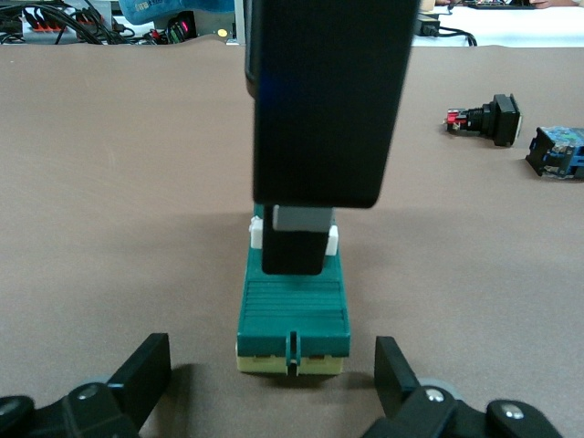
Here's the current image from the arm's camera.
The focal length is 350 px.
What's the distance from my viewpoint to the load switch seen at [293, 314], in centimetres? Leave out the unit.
13.7

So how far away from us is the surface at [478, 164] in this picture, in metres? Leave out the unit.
0.297

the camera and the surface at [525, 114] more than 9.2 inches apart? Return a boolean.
true

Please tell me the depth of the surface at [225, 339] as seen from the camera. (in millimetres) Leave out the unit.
161

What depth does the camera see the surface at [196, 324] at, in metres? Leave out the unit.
0.168

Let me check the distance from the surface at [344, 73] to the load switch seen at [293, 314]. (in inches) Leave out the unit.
3.5

